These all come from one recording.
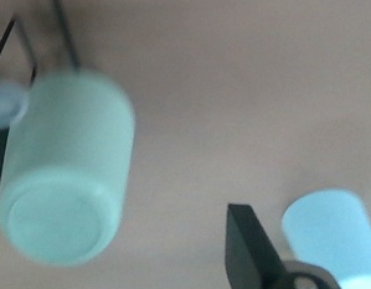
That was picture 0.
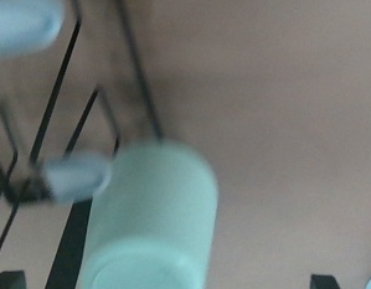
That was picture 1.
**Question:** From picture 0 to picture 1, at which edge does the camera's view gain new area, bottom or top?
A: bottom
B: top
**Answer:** B: top

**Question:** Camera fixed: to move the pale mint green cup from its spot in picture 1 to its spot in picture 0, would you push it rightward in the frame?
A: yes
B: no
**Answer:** B: no

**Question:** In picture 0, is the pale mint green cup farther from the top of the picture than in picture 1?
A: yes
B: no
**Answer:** B: no

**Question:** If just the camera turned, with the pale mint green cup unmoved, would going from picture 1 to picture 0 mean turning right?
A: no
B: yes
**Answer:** B: yes

